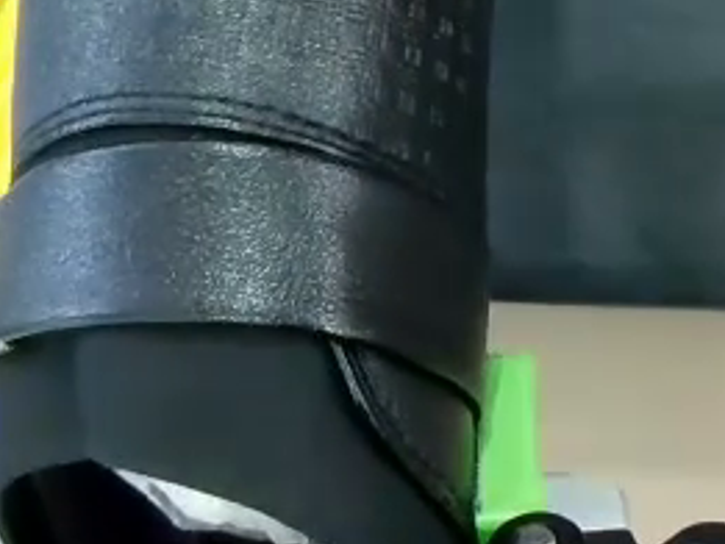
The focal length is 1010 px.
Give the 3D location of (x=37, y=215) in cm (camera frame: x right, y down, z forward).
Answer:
(-3.7, -0.6, 11.1)

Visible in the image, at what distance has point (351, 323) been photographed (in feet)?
0.354

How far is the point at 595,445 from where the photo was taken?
13.34 inches

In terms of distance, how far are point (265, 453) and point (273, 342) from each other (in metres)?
0.012

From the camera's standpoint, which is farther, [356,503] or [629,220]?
[629,220]

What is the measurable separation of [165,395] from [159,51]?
0.124 ft

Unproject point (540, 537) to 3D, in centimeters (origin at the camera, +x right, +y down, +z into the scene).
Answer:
(1.9, 3.0, 11.0)

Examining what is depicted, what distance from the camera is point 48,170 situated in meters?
0.111

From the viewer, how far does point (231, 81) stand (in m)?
0.109

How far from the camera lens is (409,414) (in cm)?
11.2

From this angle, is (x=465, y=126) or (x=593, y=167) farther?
(x=593, y=167)

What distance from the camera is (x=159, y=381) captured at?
0.104m

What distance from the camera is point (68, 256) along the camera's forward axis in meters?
0.108

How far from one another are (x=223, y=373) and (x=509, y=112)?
0.187 metres

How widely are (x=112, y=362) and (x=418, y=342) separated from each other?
0.034 meters

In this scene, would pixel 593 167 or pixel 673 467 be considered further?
pixel 673 467

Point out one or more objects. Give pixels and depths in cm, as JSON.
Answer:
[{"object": "black textured shoe", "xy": [251, 18], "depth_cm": 11.1}]

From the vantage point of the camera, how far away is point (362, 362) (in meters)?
0.109
